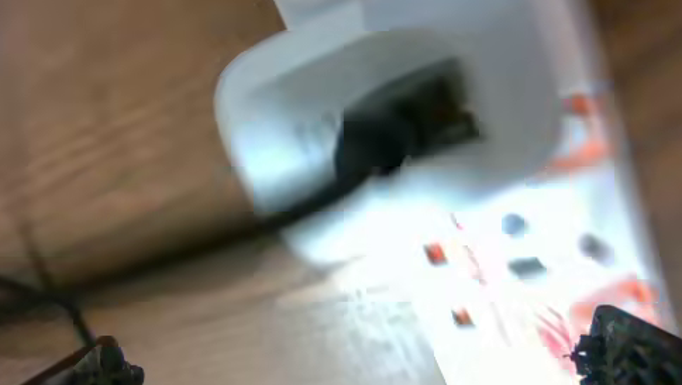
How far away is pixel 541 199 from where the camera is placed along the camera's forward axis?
11.6 centimetres

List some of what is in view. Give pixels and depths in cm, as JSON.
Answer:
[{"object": "socket", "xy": [507, 79], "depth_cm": 7.8}]

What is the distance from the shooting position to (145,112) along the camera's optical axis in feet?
0.532

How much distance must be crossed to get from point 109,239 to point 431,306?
134 mm

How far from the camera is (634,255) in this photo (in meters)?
0.121

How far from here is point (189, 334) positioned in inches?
7.77

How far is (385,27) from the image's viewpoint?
8.0 centimetres

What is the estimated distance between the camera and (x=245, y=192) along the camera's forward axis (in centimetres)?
16.5

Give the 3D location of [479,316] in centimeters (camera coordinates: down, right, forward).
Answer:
(3.6, 4.0, 13.3)

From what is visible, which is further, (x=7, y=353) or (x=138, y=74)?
(x=7, y=353)

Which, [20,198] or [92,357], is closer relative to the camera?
[92,357]

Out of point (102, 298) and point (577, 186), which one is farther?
point (102, 298)

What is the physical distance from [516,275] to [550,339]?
2.1cm

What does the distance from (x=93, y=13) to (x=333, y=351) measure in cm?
15.1

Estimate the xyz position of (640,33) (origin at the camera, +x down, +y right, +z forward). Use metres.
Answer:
(-0.042, 0.079, 0.119)

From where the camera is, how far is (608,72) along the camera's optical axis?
0.124m

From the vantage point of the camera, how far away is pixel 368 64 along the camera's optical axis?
0.082 m

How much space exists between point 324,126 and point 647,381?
71 millimetres
